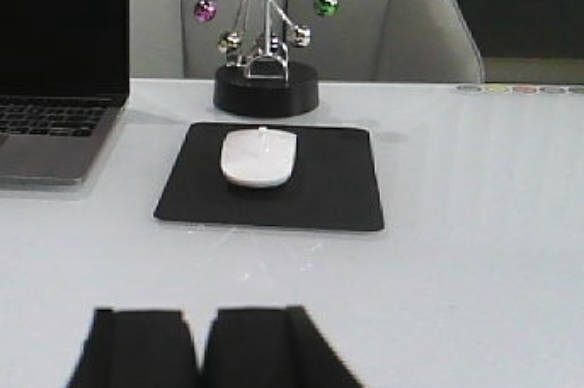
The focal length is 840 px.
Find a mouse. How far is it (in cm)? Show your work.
Pixel: (256, 155)
Edges: (223, 153), (294, 161)
Span in pixels = √((294 - 223)² + (161 - 153)²) = 71 px
True span ≈ 5.6 cm
Distance = focal length · true span / span in pixels = 840 · 5.6 / 71 = 66.3 cm
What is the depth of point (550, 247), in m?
0.562
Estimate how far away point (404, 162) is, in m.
0.702
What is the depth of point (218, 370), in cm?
10.2
